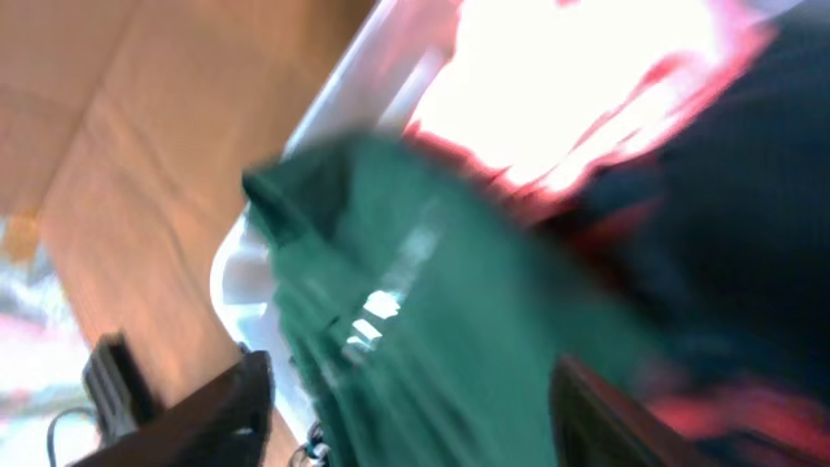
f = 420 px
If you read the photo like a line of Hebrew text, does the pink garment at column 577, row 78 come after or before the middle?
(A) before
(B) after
A
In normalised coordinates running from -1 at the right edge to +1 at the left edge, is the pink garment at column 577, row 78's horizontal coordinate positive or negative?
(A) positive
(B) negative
B
